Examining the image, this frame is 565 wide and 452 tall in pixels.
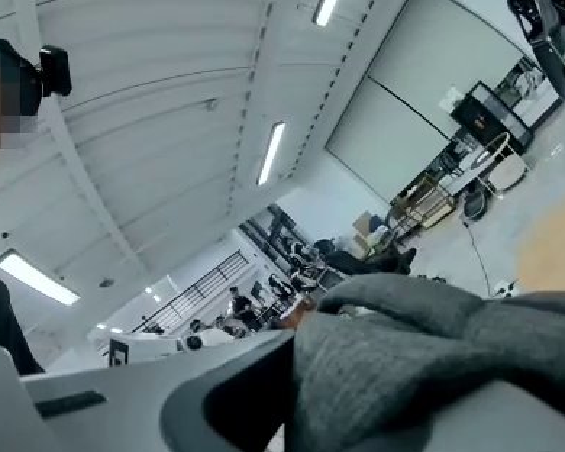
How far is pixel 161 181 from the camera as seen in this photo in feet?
7.590

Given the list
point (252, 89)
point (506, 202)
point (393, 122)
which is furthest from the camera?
point (393, 122)

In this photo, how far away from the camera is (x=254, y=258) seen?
8.326m

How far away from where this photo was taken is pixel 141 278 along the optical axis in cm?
304.8

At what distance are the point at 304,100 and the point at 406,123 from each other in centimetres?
169.3

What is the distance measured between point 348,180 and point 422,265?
2.443m

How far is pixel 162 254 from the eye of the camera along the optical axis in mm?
3321

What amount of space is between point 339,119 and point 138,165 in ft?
11.291

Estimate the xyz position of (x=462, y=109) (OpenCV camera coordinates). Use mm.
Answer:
(2236, -1503, 2033)

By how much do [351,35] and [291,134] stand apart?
1861 mm

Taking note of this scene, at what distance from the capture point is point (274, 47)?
1.766m

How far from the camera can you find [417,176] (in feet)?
10.930

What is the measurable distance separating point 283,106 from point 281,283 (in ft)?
21.034

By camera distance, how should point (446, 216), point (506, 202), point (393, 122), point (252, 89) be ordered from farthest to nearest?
point (393, 122)
point (446, 216)
point (252, 89)
point (506, 202)

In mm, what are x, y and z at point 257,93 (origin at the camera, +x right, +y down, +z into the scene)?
(-306, -1472, 2234)

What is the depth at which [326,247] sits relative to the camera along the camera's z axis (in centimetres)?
191.7

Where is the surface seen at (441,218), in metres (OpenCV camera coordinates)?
(2.449, -0.130, 2.878)

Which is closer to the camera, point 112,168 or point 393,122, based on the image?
point 112,168

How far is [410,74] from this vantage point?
2.576 metres

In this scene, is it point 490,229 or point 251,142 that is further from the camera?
point 251,142

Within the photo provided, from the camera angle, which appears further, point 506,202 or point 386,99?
point 386,99

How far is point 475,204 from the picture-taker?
6.422 feet

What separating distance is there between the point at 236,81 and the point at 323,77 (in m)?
1.694
